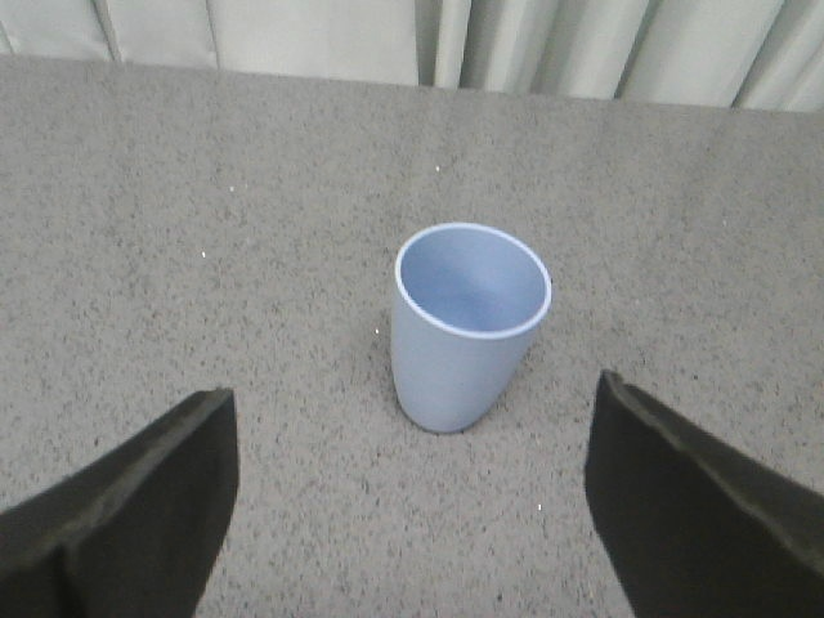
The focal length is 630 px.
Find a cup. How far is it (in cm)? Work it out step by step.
Position in the image: (473, 289)
Edges: (471, 223), (471, 424)
Size in pixels = 424 − 223 = 201 px
True size ≈ 11.3 cm
Distance = focal length × true size ÷ size in pixels = 630 × 11.3 ÷ 201 = 35.4 cm
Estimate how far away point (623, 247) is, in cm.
50.7
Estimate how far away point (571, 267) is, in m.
0.483
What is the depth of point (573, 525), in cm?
33.9
